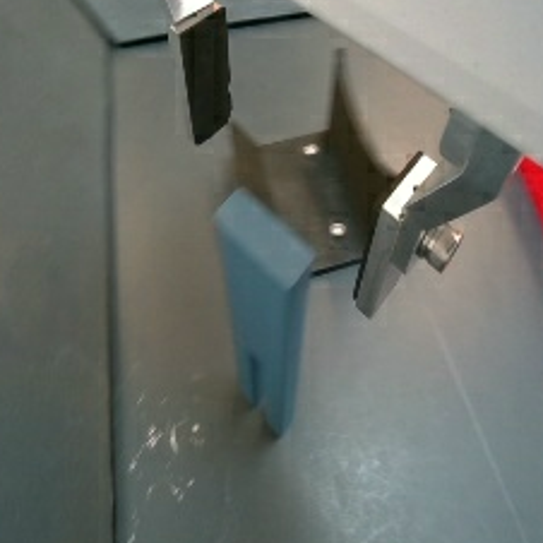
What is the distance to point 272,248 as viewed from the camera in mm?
141

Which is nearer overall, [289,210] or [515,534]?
[515,534]

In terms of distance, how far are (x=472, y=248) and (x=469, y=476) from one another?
0.482ft

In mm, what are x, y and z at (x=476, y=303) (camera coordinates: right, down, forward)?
(166, 20, 304)

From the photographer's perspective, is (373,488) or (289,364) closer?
(289,364)

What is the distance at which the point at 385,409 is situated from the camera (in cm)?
26.8

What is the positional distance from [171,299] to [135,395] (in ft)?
0.207

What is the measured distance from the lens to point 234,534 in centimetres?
23.4

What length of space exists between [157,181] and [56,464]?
20.7 centimetres

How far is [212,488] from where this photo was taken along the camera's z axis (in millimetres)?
245

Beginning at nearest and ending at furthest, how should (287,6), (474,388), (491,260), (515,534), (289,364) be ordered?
(289,364), (515,534), (474,388), (491,260), (287,6)

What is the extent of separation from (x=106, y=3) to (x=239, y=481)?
441 mm

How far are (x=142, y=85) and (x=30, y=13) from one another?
116 millimetres

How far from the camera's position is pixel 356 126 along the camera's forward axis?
0.309 metres

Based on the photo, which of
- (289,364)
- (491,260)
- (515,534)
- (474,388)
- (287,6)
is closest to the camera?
(289,364)

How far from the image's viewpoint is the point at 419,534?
23.5 centimetres

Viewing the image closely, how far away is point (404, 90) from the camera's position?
41.7 centimetres

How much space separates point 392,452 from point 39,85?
0.377m

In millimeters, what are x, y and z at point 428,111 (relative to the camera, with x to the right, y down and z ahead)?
(169, -129, 402)

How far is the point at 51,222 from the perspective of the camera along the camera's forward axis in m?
0.285

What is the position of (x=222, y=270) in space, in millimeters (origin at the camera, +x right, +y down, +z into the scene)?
(-42, -1, 316)

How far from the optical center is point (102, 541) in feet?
0.715
